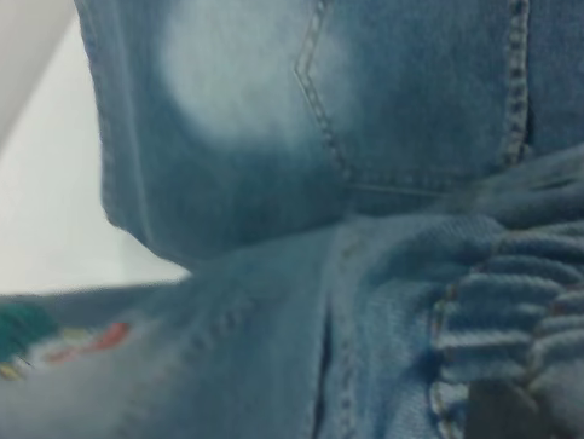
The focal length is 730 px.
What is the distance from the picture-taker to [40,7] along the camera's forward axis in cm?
59.9

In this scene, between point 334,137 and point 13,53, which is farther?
point 13,53

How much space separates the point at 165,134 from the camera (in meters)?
0.441

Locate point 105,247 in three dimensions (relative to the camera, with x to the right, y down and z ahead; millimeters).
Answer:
(-156, 23, 610)

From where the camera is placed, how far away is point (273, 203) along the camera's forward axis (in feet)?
1.306

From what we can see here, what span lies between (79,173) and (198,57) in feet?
0.857

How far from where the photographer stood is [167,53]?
0.412 meters

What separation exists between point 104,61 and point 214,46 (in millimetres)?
121

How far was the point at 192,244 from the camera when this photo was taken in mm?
462

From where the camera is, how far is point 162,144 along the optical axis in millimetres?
446

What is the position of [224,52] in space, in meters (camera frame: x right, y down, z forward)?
(-0.035, -0.087, 0.382)

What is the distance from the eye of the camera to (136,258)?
576mm

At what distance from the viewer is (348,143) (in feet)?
1.140

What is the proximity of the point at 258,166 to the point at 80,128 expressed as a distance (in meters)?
0.257

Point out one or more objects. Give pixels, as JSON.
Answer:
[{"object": "elastic waistband", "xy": [522, 324]}]

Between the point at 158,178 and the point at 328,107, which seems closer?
the point at 328,107

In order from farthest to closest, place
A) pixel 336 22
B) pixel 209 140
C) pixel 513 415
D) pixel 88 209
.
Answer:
pixel 88 209 > pixel 209 140 > pixel 336 22 > pixel 513 415

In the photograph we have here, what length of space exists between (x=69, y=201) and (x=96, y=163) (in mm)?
69
